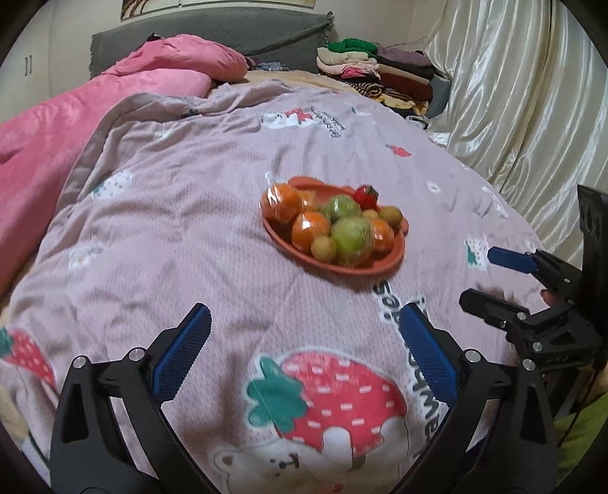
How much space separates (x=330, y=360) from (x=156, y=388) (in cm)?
13.2

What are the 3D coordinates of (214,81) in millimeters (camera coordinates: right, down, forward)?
(-381, -687, 769)

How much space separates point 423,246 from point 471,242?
10.0 centimetres

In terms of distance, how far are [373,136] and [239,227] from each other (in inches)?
16.09

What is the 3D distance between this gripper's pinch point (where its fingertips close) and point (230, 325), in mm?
64

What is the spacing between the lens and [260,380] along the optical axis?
13.6 centimetres

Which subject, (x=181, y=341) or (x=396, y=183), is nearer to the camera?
(x=181, y=341)

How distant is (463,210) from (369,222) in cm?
24.2

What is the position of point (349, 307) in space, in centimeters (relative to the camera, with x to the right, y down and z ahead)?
(3.9, 5.5, 19.4)

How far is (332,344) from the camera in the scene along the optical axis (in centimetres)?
16.7

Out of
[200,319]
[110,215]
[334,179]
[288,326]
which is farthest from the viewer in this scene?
[334,179]

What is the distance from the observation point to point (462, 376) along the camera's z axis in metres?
0.05

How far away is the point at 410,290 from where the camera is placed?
211 mm

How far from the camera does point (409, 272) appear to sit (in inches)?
8.81

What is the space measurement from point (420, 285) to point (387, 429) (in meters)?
0.14

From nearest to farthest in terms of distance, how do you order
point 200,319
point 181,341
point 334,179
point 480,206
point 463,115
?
point 181,341 < point 200,319 < point 334,179 < point 480,206 < point 463,115

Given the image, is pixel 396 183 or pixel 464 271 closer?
pixel 464 271

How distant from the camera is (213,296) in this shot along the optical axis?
6.69 inches

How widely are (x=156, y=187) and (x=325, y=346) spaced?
26.1cm

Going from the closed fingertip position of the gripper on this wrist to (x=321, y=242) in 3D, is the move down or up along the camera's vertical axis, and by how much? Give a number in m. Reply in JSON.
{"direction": "up", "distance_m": 0.036}

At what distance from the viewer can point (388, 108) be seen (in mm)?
801

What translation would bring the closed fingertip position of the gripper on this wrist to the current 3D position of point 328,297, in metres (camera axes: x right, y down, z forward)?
(0.021, 0.012, 0.066)

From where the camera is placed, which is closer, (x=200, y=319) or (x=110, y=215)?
(x=200, y=319)

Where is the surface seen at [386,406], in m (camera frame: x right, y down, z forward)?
(0.061, 0.121, 0.135)

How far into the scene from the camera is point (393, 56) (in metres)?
1.29

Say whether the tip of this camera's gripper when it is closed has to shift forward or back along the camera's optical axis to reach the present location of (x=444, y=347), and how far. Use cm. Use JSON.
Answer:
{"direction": "back", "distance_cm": 6.2}

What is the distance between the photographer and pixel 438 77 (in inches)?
52.46
